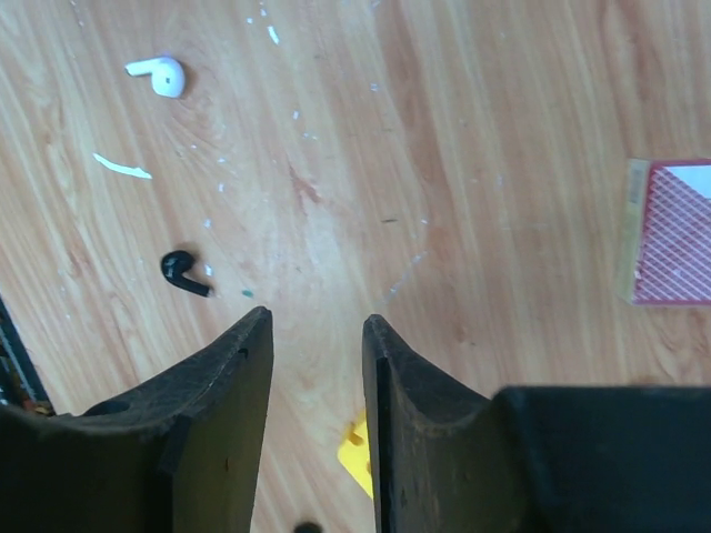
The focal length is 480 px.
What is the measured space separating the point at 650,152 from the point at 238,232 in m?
0.203

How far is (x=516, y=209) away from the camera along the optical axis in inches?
9.28

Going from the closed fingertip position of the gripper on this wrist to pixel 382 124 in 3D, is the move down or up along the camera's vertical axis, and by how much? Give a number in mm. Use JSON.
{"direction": "up", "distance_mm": 86}

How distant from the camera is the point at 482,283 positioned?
247mm

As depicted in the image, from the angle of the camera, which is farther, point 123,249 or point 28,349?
point 28,349

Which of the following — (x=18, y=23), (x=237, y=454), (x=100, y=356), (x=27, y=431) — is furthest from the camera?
(x=100, y=356)

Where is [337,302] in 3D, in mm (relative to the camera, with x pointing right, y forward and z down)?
(-10, 259, 19)

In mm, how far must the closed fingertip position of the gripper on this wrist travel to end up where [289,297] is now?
115

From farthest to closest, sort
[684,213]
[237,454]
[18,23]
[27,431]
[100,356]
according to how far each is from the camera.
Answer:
[100,356] → [18,23] → [684,213] → [237,454] → [27,431]

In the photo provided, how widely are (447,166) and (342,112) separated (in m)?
0.057

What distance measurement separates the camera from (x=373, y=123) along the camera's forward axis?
9.12 inches

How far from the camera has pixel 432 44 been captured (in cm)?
21.9

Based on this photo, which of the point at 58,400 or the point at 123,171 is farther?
the point at 58,400

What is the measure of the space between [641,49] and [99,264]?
294mm

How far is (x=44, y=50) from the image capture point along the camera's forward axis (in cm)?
23.8

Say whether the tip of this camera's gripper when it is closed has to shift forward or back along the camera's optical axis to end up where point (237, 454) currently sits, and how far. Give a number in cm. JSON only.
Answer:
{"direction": "back", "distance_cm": 5.4}

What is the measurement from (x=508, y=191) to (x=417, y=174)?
0.146 ft

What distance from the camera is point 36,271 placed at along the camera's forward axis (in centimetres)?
27.4

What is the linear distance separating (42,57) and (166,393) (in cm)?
24.3

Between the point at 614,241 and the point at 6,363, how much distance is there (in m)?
0.372

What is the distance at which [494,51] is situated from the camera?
0.713 feet

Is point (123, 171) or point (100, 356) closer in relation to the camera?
point (123, 171)

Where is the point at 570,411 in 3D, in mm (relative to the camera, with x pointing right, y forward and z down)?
(15, 34, 10)

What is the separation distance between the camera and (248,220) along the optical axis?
25.2 cm

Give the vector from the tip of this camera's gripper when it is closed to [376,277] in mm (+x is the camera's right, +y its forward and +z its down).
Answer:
(23, 104, -12)

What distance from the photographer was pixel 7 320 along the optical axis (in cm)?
29.6

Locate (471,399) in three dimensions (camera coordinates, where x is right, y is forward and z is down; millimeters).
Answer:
(19, 80, 22)
